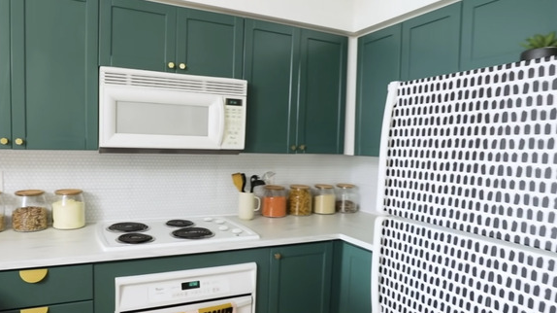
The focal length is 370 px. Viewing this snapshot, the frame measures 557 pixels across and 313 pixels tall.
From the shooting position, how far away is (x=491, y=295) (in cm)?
111

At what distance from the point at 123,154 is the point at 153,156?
182 mm

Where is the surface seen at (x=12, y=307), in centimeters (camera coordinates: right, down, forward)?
(-106, 60, 137)

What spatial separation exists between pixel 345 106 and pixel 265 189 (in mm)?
785

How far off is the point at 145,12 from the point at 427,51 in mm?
1516

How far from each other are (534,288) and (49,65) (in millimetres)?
2029

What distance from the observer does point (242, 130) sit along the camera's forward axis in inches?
83.9

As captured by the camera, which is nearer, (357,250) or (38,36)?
(38,36)

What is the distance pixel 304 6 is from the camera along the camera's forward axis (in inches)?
92.0

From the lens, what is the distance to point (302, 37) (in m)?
2.38

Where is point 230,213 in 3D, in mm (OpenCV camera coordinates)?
(-331, 387, 2494)

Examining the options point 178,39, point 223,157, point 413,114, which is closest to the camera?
point 413,114

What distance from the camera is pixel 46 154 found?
6.38 feet

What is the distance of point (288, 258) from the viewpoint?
198cm

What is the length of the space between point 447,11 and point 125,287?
6.82ft

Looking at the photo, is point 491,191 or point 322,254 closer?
point 491,191

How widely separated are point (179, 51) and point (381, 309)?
158cm

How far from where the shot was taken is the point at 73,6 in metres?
1.74

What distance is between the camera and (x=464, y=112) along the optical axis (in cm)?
119

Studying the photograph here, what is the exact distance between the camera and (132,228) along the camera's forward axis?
6.38ft

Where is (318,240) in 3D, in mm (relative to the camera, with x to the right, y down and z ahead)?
(216, 463, 2056)

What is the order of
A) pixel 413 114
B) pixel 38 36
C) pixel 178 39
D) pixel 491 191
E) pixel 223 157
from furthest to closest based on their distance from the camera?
pixel 223 157, pixel 178 39, pixel 38 36, pixel 413 114, pixel 491 191

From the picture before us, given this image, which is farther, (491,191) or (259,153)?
(259,153)
